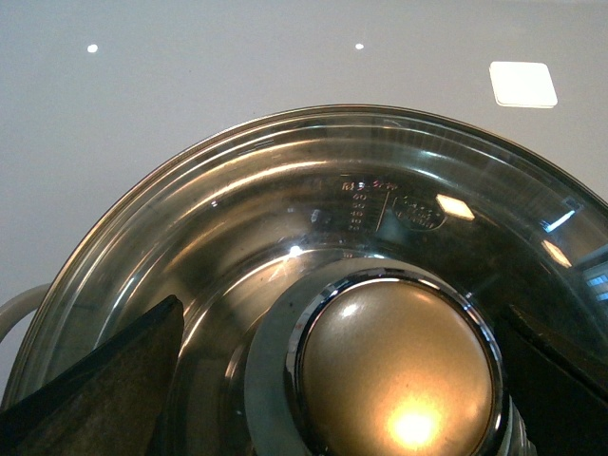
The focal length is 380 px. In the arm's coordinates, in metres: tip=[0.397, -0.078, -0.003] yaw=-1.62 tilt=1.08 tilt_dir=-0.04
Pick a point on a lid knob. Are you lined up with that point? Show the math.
Lid knob: pixel (399, 381)
Spot straight below the gripper: (336, 312)
Gap right in the image ≈ 0.010 m
Gap up in the image ≈ -0.021 m
Image right, in the arm's axes = (cos(yaw), sin(yaw)) = (cos(-1.62), sin(-1.62)) = (-0.049, -0.999)
Image up, in the arm's axes = (-sin(yaw), cos(yaw)) = (0.999, -0.049)
Move = gap right × image right + gap up × image up = 0.010 × (-0.049, -0.999) + (-0.021) × (0.999, -0.049) = (-0.021, -0.009) m
Goal = tip + move = (0.397, -0.078) + (-0.021, -0.009) = (0.376, -0.087) m
Distance to move = √((-0.021)² + (-0.009)²) = 0.023 m
Lined up (within 0.02 m)? 0.023 ≥ 0.02, so no
